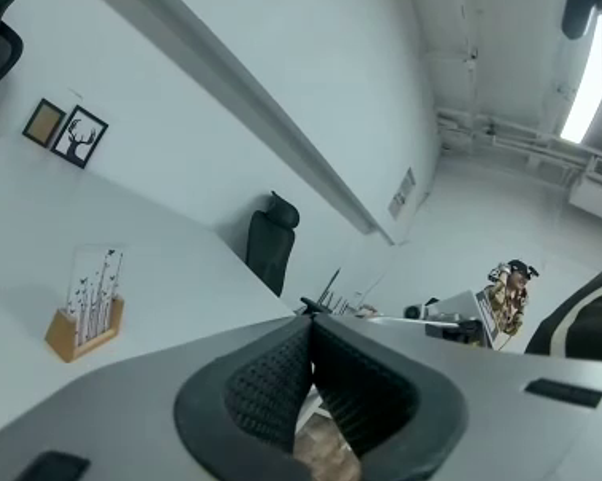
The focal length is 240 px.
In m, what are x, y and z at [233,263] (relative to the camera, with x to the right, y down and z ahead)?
(-0.265, 0.093, 0.934)

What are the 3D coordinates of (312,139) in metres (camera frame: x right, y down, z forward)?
(0.062, -0.542, 1.212)

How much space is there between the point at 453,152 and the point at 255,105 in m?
2.74

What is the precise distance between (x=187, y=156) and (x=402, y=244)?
2547 mm

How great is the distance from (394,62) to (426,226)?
1.93 meters

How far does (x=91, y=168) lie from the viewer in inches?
28.94

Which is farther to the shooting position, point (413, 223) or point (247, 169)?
point (413, 223)

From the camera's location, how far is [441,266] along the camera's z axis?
8.142 ft

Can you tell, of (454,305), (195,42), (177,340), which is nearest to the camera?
(454,305)

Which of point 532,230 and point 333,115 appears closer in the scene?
point 333,115

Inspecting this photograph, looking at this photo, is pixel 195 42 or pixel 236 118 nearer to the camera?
pixel 195 42

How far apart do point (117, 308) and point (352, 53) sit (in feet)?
4.99

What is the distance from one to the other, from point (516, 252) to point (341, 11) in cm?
279.6

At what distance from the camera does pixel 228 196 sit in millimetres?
1203

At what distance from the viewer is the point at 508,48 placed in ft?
3.78

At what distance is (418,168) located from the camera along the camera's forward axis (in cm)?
234.2

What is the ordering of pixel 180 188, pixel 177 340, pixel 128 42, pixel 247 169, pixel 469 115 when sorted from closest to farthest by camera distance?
1. pixel 177 340
2. pixel 128 42
3. pixel 180 188
4. pixel 247 169
5. pixel 469 115

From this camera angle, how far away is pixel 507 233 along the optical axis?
2179 mm

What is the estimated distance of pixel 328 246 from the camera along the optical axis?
2.03m

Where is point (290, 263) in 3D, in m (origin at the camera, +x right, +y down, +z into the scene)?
(-0.077, 0.171, 1.779)

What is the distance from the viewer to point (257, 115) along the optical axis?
1081 mm

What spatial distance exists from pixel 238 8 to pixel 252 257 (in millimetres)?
1116

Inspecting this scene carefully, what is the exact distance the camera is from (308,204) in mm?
1640
